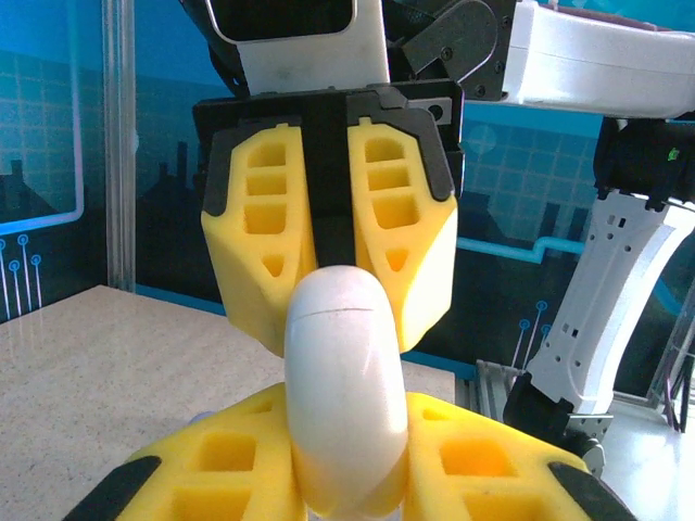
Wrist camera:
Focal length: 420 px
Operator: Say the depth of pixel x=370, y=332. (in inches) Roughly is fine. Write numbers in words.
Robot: Three inches.
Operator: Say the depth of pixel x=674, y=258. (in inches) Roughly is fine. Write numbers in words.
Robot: Twenty-six inches.
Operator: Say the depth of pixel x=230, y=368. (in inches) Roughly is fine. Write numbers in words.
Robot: Twenty-five inches.
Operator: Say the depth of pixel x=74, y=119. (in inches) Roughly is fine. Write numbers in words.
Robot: Twenty-eight inches.
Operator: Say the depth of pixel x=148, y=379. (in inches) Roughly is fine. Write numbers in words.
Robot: Twenty-three inches.
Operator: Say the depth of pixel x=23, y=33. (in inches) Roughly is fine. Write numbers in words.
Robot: Twenty-four inches.
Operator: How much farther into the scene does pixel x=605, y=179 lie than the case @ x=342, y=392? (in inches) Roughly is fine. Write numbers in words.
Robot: Twelve inches.
